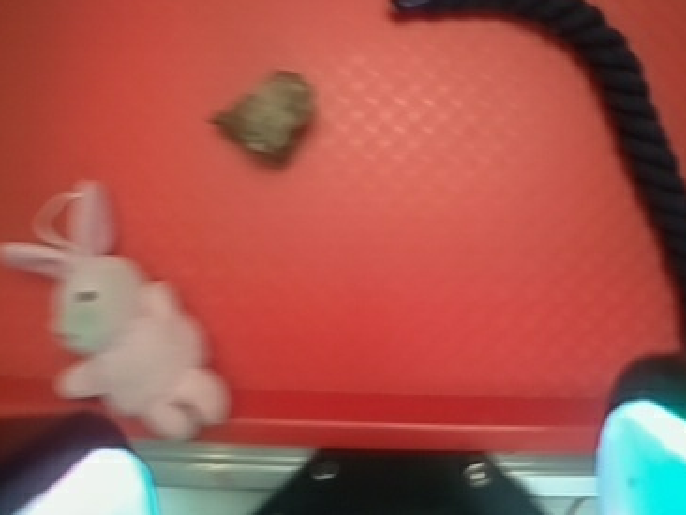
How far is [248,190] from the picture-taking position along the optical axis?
0.26 meters

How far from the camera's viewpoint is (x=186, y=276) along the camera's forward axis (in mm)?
258

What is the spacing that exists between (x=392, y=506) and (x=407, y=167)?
13.1cm

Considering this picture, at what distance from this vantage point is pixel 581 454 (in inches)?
9.89

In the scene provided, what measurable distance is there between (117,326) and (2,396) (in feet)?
0.23

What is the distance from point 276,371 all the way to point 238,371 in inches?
0.60

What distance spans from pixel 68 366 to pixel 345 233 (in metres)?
0.13

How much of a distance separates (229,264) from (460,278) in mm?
95

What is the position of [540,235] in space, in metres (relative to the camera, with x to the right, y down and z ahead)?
(0.081, -0.009, 0.251)

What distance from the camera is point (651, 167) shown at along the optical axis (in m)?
0.24

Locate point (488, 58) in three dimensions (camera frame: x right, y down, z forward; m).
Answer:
(0.060, -0.083, 0.251)

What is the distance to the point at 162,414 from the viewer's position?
0.783 feet

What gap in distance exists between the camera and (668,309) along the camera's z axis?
9.80 inches

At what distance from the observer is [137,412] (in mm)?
241

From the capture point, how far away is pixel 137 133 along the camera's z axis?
258 mm

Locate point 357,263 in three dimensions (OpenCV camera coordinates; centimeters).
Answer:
(0.6, 0.2, 25.5)

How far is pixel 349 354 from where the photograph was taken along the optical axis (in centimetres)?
25.6

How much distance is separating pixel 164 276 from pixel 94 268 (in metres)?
0.03
